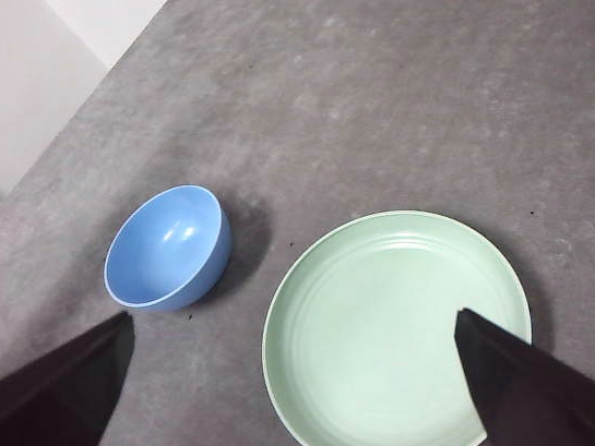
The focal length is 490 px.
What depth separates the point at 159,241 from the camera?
0.54 meters

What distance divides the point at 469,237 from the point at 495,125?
0.13m

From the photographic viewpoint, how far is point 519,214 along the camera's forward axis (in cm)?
39.2

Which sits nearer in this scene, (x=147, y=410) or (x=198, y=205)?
(x=147, y=410)

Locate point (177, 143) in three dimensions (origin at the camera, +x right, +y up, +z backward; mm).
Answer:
(-161, 107, -655)

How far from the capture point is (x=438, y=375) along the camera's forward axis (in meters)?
0.35

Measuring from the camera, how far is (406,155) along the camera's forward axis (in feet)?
1.55

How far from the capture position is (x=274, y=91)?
2.042ft

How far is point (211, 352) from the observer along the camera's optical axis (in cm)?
44.8

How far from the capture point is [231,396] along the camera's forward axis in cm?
41.6

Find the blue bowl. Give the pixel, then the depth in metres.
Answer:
[168,248], 0.535 metres

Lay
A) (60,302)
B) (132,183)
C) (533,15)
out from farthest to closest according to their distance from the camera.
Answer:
(132,183) > (60,302) > (533,15)

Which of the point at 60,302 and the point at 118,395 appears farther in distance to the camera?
the point at 60,302

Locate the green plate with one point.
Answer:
(394, 340)

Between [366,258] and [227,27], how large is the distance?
515 mm

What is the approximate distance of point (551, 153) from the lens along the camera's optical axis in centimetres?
40.8

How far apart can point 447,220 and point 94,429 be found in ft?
1.07

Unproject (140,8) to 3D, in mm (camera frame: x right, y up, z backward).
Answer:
(-341, 467, -1058)

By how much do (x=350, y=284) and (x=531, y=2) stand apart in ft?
1.18
